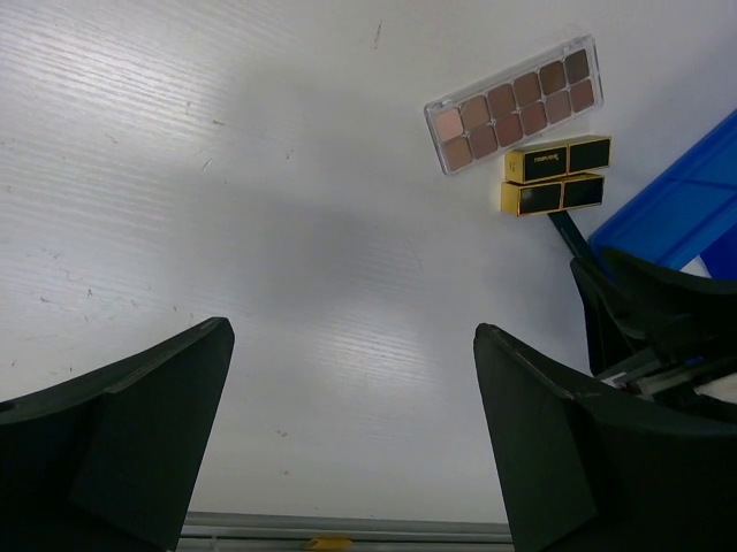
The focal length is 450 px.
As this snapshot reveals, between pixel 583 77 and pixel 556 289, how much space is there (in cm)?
16.6

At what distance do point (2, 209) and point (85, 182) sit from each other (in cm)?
4.7

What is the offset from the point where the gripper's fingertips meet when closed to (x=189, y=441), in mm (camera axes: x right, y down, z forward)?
(-41, 25, -32)

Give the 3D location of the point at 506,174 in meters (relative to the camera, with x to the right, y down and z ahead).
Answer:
(0.102, -0.079, 0.335)

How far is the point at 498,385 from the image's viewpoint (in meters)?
0.125

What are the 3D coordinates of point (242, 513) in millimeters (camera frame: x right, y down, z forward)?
(-105, 194, 372)

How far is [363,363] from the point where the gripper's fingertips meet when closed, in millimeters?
212

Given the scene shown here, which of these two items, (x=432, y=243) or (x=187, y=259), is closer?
(x=187, y=259)

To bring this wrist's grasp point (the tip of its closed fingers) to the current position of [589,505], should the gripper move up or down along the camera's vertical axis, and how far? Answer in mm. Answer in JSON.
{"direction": "down", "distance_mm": 21}

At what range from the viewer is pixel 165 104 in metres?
0.261

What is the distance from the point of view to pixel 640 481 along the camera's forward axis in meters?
0.060

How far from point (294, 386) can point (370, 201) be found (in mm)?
151

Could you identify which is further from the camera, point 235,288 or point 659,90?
point 659,90

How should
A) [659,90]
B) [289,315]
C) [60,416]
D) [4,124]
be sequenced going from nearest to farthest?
[60,416] < [4,124] < [289,315] < [659,90]

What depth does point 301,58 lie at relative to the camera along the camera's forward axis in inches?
10.73

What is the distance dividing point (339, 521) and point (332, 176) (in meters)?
0.304

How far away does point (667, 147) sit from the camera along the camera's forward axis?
36.7 centimetres

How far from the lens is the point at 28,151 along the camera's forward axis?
25.0 centimetres

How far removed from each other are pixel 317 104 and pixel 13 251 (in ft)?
0.662

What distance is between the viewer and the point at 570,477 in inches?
3.18

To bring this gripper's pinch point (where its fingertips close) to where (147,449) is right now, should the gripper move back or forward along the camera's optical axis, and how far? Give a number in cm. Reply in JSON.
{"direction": "back", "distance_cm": 5.4}

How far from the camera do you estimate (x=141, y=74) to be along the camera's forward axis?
253 millimetres

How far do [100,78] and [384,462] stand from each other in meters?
0.349

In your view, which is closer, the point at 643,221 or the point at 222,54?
the point at 222,54

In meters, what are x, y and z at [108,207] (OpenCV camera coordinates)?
(-0.157, -0.044, 0.271)

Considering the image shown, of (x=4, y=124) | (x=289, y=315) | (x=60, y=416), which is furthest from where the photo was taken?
(x=289, y=315)

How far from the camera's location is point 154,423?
9.8cm
